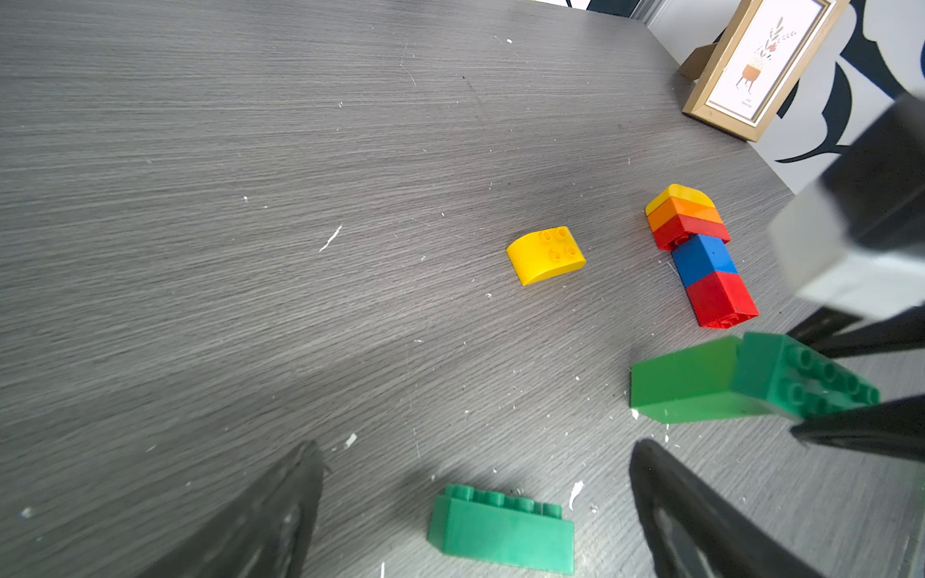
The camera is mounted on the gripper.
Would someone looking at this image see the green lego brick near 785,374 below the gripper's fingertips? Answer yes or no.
no

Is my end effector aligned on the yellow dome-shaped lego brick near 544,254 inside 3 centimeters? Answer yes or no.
no

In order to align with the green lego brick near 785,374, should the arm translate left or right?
right

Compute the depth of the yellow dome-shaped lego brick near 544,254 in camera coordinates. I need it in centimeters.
24.4

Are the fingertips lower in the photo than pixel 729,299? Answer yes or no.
yes

